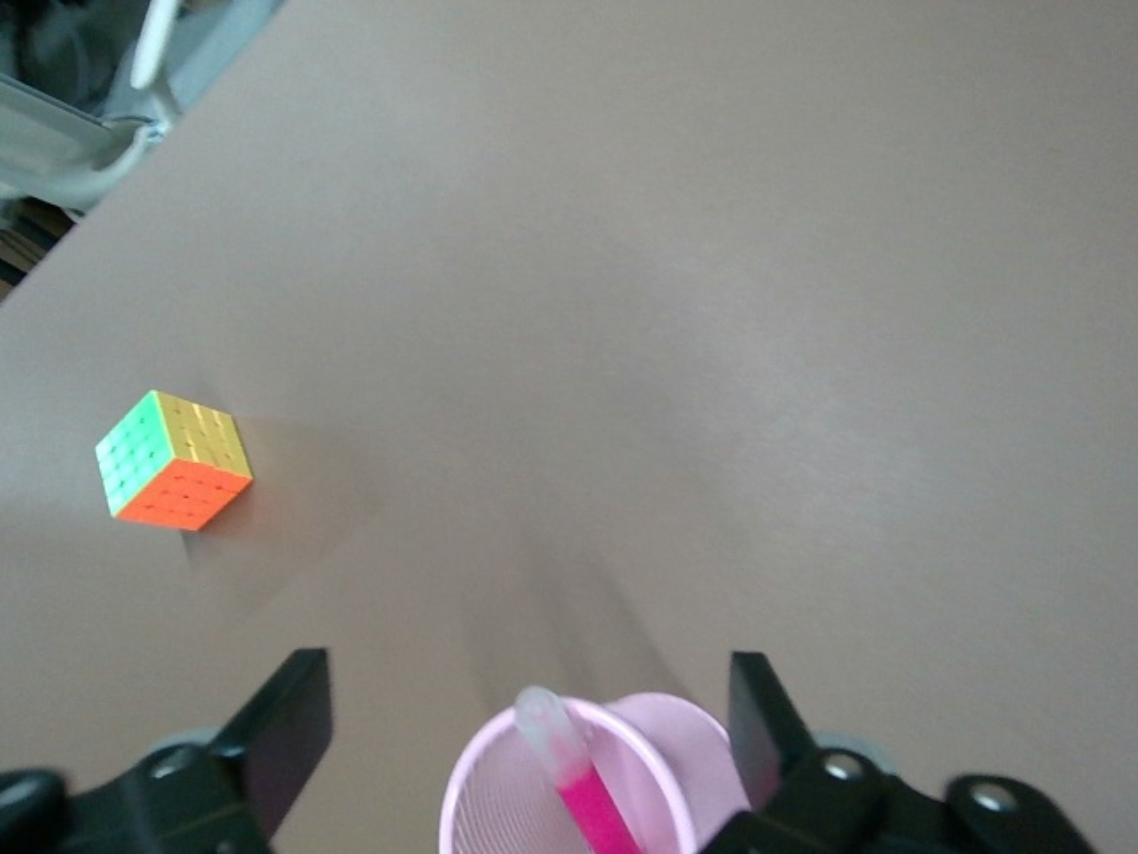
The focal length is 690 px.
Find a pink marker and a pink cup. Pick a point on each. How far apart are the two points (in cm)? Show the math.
Pink marker: pixel (543, 721), depth ≈ 21.8 cm
Pink cup: pixel (484, 810), depth ≈ 24.8 cm
Gap across the image ≈ 5.0 cm
Depth gap = 24.8 − 21.8 = 3.0 cm
Total distance = √(gap across the image² + depth gap²) = √(5.0² + 3.0²) = 5.8 cm
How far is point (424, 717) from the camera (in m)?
0.352
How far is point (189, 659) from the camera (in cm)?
43.7
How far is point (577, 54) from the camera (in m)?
0.424
